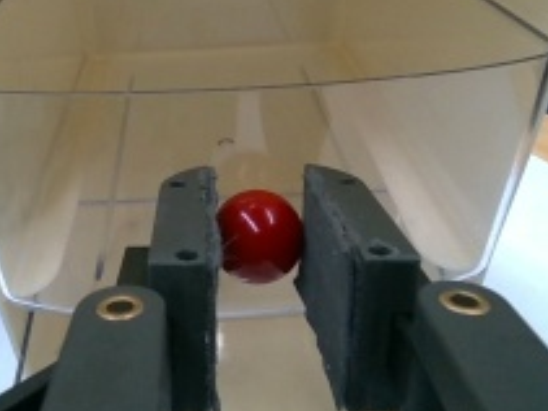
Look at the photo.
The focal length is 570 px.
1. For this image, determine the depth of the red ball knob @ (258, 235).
0.100 m
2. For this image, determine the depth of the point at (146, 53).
0.307 m
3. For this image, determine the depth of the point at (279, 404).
0.229 m
